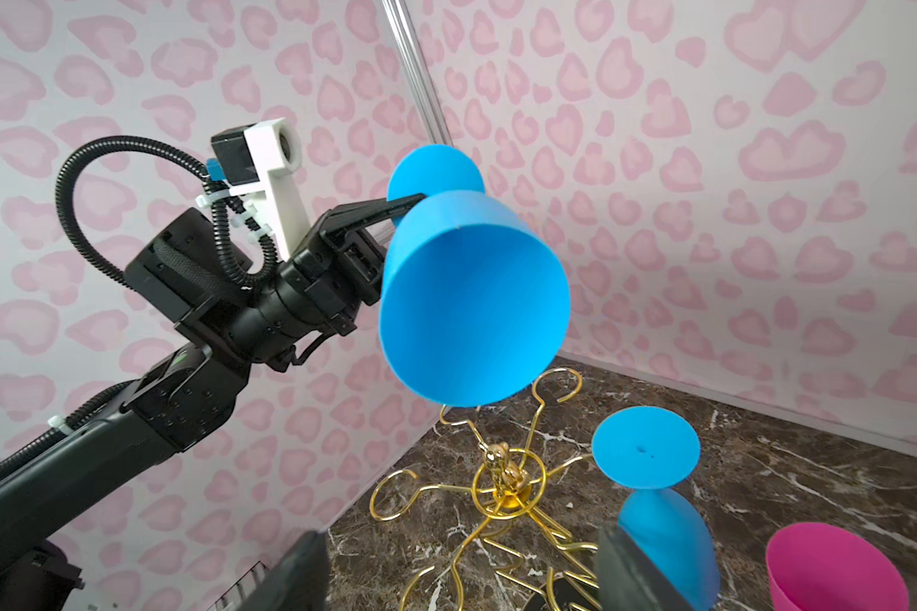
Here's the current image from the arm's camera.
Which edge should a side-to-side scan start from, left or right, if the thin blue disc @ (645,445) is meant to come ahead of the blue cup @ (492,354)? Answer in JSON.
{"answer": "right"}
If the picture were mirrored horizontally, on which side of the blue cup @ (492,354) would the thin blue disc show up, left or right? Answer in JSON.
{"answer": "left"}
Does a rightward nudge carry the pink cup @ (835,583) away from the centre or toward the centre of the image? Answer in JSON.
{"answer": "away from the centre"}
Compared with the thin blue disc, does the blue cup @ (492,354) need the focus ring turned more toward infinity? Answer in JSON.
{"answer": "no"}
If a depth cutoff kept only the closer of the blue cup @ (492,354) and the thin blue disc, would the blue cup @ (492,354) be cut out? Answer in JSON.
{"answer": "no"}
